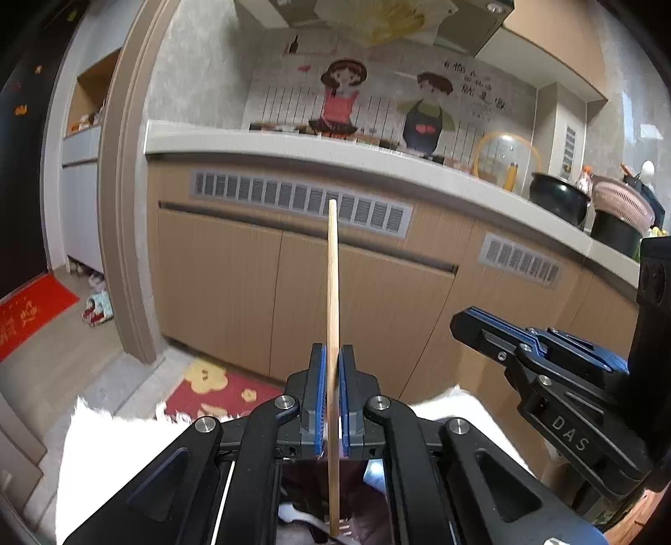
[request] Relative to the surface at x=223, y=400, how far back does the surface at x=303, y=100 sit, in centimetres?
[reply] 15.1
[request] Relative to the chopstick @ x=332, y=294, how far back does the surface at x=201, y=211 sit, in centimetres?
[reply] 49.1
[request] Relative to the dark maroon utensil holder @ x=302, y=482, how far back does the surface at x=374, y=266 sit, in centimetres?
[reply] 47.2
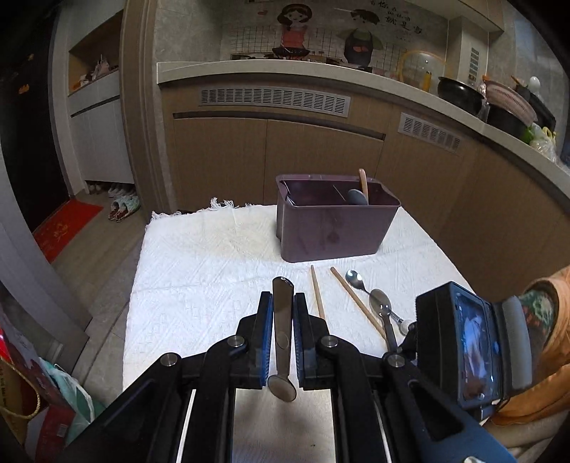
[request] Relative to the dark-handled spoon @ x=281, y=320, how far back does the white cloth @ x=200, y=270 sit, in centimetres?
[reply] 19.1
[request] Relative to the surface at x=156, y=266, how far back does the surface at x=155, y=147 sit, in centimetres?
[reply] 50.4
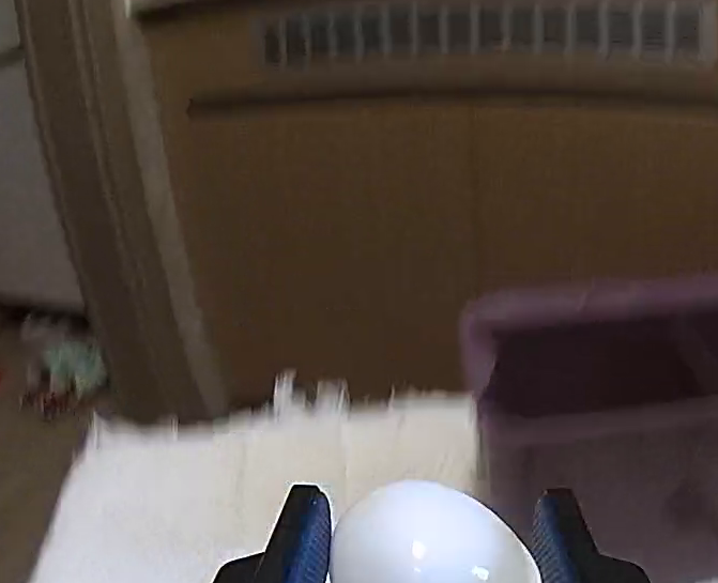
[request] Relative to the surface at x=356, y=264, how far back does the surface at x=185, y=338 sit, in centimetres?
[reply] 16.4
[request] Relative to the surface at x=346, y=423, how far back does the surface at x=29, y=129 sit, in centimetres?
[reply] 101.4
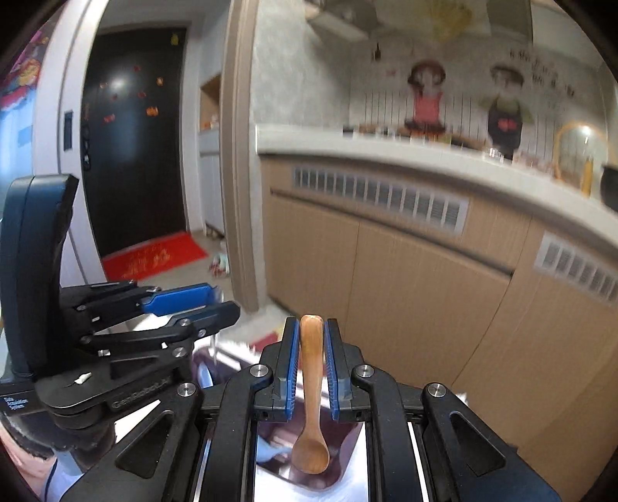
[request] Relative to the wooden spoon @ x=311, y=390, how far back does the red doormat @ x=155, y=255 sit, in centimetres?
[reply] 163.5
